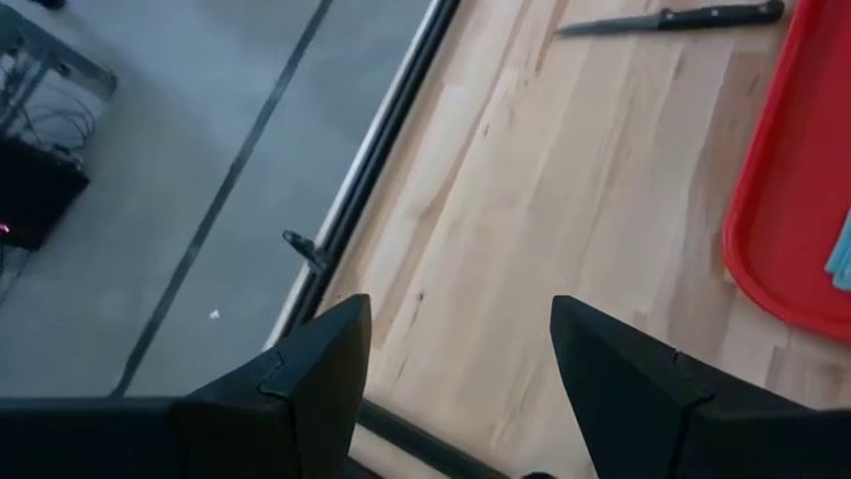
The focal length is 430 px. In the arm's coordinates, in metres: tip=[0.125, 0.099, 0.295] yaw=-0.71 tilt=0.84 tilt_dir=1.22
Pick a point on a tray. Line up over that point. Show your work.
Tray: at (793, 188)
Going straight down, the gripper lands at: (570, 402)
Gap right in the picture: about 0.201 m
Gap up in the picture: about 0.162 m
Picture right, in the arm's axes = (cos(yaw), sin(yaw)) = (cos(-0.71), sin(-0.71)) = (0.758, -0.652)
Picture up, in the arm's axes = (-sin(yaw), cos(yaw)) = (0.652, 0.758)
Move = gap right * picture right + gap up * picture up = 0.201 * (0.758, -0.652) + 0.162 * (0.652, 0.758) = (0.258, -0.008) m
Target = tip + move = (0.125, 0.099) + (0.258, -0.008) = (0.383, 0.091) m
Distance to move = sqrt(0.258^2 + (-0.008)^2) = 0.258 m
Lined up before moving (within 0.02 m)? 0.258 >= 0.02, so no
